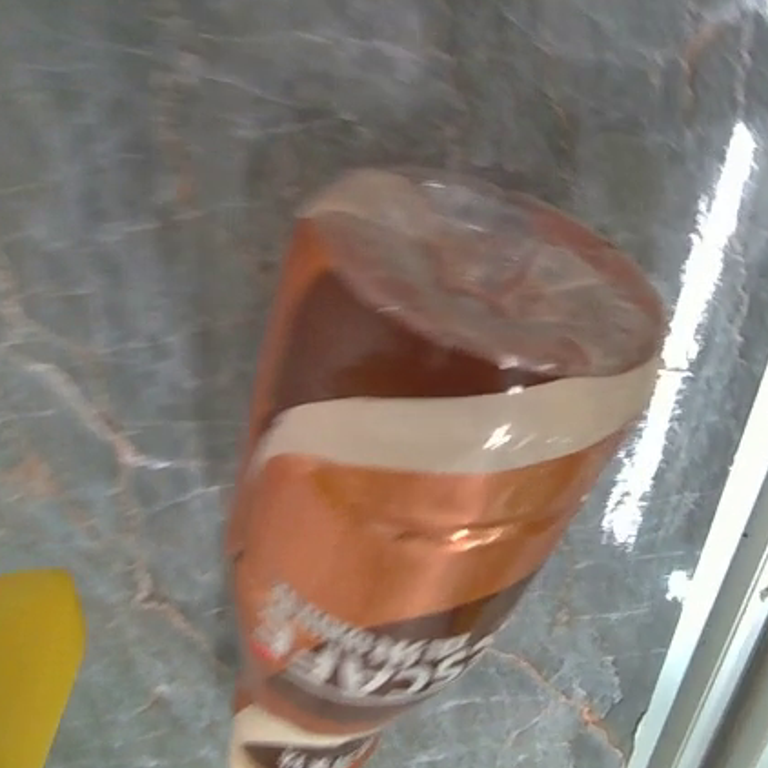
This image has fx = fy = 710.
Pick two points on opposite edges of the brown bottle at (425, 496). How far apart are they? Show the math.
True size: about 5.1 cm
Opposite edges: (246, 449), (561, 532)
Apparent size = sqrt((561 - 246)^2 + (532 - 449)^2) = 326 px
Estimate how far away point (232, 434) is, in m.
0.165
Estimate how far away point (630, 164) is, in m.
0.134
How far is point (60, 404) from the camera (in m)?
0.164
